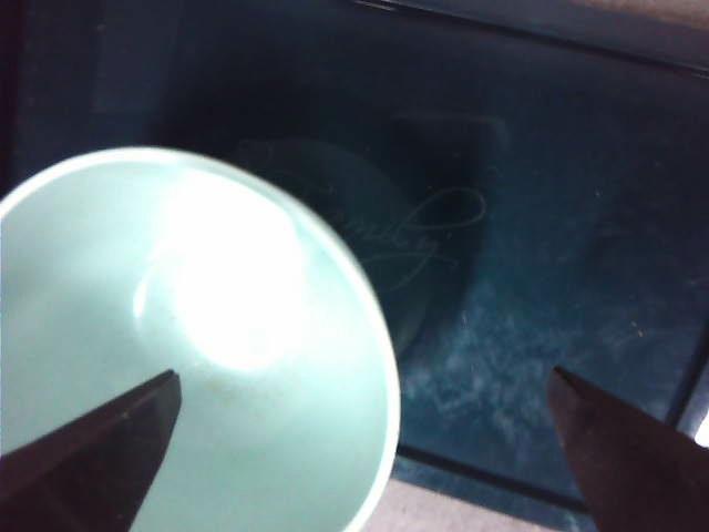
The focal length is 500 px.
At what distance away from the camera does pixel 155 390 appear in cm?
11.1

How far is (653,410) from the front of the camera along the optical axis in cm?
16.2

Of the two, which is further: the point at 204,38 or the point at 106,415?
the point at 204,38

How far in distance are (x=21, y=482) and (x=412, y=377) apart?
120 mm

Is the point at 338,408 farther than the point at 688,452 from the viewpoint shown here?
Yes

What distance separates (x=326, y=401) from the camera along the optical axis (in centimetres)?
16.4

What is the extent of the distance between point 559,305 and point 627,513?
7.6cm

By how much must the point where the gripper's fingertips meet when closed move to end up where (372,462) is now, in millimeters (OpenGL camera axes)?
(1, -20, -3)

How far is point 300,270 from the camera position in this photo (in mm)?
170

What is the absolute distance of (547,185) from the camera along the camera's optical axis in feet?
0.499

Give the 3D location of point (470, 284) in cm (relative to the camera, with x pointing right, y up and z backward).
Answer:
(3.5, -0.6, -16.3)

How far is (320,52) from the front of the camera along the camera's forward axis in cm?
15.4

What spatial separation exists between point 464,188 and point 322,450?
0.092 metres

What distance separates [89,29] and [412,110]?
109 millimetres

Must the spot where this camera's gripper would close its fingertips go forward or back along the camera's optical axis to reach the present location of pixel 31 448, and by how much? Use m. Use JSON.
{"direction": "back", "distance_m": 0.038}

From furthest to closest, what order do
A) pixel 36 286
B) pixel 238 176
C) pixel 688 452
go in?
pixel 36 286 > pixel 238 176 > pixel 688 452

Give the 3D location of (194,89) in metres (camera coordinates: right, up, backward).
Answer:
(-0.055, 0.057, -0.163)

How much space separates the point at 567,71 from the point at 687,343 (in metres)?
0.091

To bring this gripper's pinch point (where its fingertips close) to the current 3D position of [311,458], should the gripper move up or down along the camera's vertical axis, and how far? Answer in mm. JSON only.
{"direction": "down", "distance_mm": 30}

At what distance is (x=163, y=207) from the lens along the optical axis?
6.10 inches

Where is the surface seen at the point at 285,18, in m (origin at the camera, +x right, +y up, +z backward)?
(-0.024, 0.075, -0.153)

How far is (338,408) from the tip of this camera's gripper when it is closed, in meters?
0.039

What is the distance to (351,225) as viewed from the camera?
0.165 m

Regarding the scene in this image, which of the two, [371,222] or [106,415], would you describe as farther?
[371,222]

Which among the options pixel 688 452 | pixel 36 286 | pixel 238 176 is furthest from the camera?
pixel 36 286

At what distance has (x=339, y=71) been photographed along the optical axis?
0.154 metres

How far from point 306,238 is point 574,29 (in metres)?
0.100
